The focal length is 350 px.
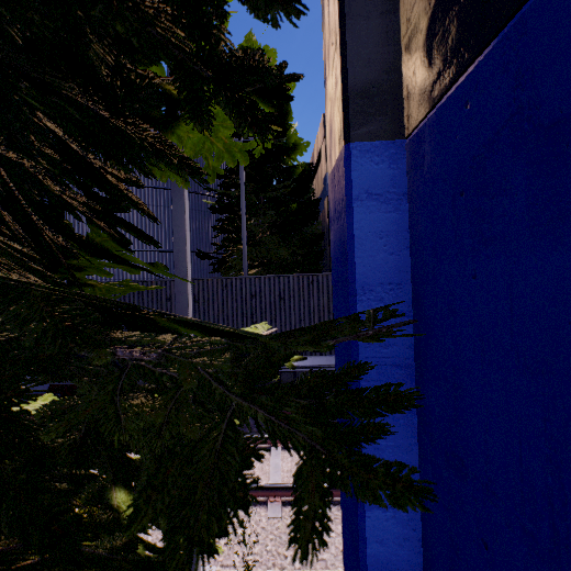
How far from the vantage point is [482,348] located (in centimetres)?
200

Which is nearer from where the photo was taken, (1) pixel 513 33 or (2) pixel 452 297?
(1) pixel 513 33

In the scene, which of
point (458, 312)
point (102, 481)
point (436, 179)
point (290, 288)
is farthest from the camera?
point (290, 288)

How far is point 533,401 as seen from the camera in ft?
5.37

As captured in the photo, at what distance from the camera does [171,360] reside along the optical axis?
1.33 metres

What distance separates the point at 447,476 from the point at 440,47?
2.83 meters

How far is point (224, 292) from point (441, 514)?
327 inches

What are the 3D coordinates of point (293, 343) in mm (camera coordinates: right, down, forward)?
(27, 227, 1394)

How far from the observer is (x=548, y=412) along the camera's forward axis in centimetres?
155

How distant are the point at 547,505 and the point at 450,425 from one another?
83 centimetres

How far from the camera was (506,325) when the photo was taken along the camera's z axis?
179 centimetres

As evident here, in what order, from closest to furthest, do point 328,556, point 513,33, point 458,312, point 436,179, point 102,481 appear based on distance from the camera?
point 513,33 < point 458,312 < point 436,179 < point 102,481 < point 328,556

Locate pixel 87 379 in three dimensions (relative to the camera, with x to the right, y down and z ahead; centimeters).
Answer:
(-138, 65, 234)

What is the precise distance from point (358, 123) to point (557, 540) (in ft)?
9.36

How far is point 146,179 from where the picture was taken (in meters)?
16.5

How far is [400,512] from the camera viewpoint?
2.97 metres

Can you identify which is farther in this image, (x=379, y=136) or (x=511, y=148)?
(x=379, y=136)

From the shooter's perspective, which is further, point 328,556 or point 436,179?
point 328,556

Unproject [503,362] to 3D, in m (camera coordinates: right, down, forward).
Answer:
(1.07, 0.38, 1.83)

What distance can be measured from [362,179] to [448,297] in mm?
1213

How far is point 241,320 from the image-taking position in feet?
33.7

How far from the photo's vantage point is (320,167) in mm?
17991

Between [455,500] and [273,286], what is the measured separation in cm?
814
